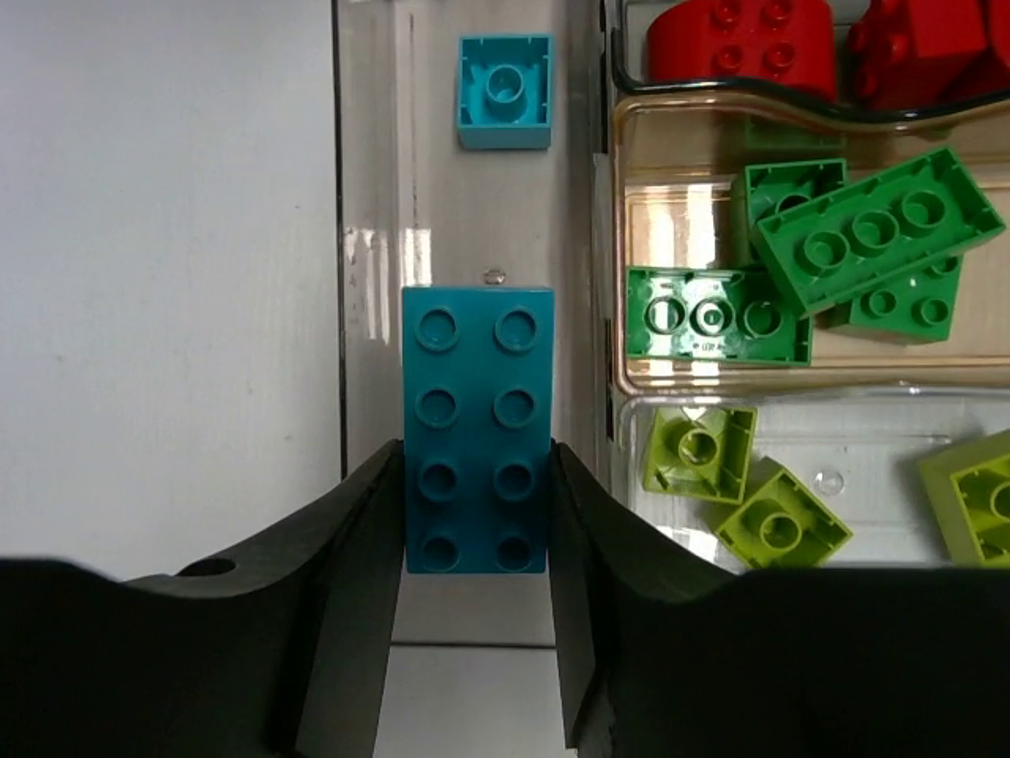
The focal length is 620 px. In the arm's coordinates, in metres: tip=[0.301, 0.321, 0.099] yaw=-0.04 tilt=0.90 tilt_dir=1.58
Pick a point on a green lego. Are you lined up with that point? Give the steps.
Green lego: pixel (871, 232)
Where the gripper would land if lowered straight down: (479, 457)
Offset right in the picture ≈ 0.114 m
Offset up in the picture ≈ 0.066 m
Picture right, in the arm's axes = (cos(yaw), sin(yaw)) = (cos(-0.04), sin(-0.04)) = (0.999, -0.040)
Picture up, in the arm's axes = (-sin(yaw), cos(yaw)) = (0.040, 0.999)
Move = offset right × picture right + offset up × picture up = 0.114 × (0.999, -0.040) + 0.066 × (0.040, 0.999) = (0.117, 0.061) m
Target = tip + move = (0.301, 0.321) + (0.117, 0.061) = (0.418, 0.382) m
Length of the move = √(0.117² + 0.061²) = 0.132 m
Lined up (within 0.02 m)? 0.132 ≥ 0.02, so no
